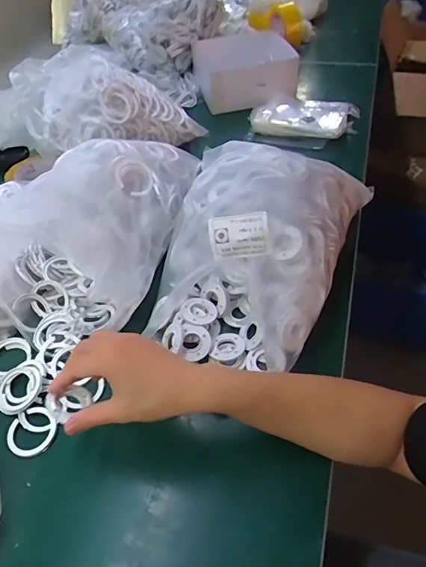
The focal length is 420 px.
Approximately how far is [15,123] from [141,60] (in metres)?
0.390

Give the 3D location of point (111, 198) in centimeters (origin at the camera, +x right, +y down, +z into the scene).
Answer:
(-12.9, -10.9, 53.9)

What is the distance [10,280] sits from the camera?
545 millimetres

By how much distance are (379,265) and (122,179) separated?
121.0 cm

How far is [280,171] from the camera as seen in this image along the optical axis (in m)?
0.519

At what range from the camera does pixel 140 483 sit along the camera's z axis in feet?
1.444

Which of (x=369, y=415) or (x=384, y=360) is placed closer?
(x=369, y=415)

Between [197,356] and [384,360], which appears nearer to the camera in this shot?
[197,356]

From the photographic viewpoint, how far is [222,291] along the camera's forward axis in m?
0.522

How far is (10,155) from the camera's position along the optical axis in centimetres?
86.5

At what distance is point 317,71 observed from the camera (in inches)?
43.06

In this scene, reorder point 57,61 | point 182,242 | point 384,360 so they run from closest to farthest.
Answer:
point 182,242
point 57,61
point 384,360

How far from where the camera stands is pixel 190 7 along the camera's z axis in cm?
95.1

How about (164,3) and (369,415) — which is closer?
(369,415)

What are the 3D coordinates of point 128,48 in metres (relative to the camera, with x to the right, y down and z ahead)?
(-0.209, -0.579, 1.043)

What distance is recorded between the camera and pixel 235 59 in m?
1.102

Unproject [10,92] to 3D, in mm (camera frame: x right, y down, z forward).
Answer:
(-395, -375, 828)

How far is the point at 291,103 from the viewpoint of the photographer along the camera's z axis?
88.9cm

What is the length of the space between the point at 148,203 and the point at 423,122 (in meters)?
0.842

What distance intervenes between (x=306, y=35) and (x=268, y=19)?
11.5cm

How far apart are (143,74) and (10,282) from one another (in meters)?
0.726

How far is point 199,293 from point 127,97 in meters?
0.398

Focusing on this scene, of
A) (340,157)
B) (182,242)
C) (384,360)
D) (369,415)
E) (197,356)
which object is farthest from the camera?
(384,360)
